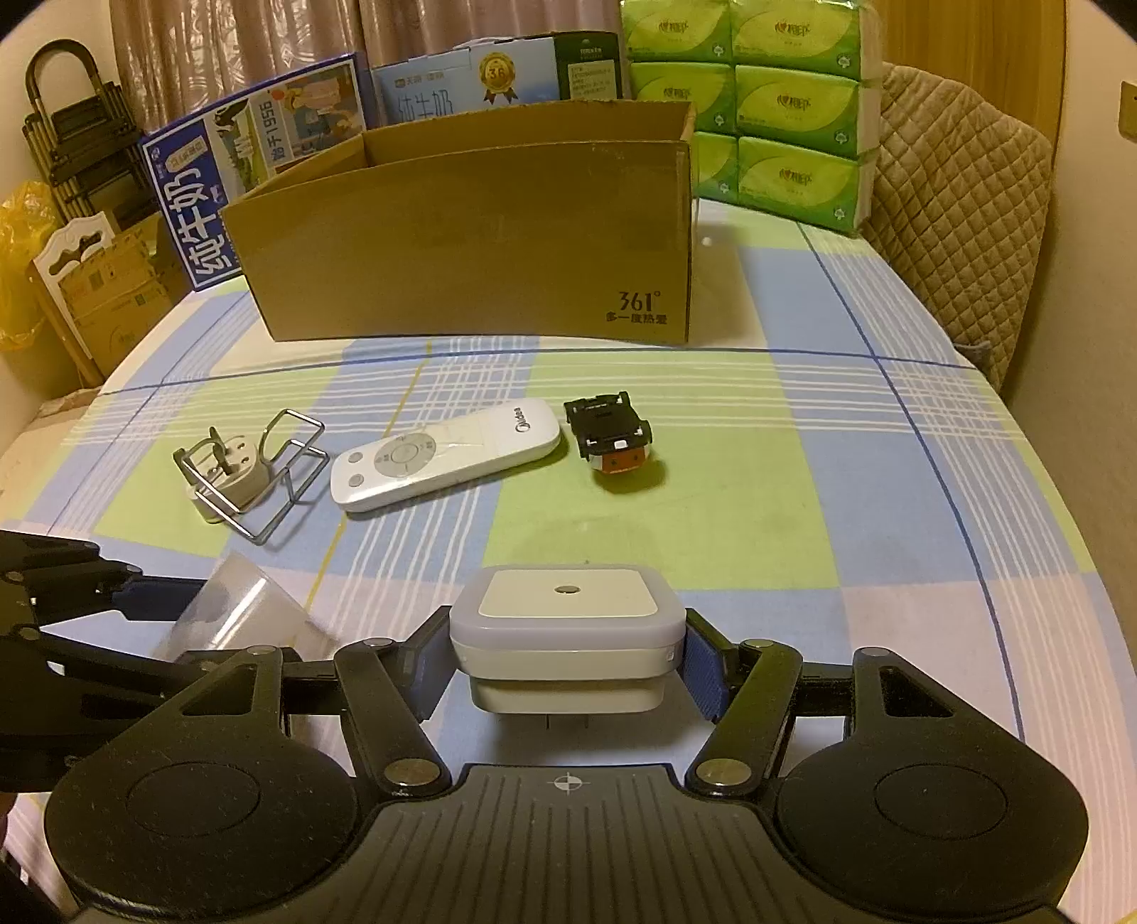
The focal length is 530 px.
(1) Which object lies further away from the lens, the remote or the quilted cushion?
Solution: the quilted cushion
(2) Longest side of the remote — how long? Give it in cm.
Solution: approximately 11.4 cm
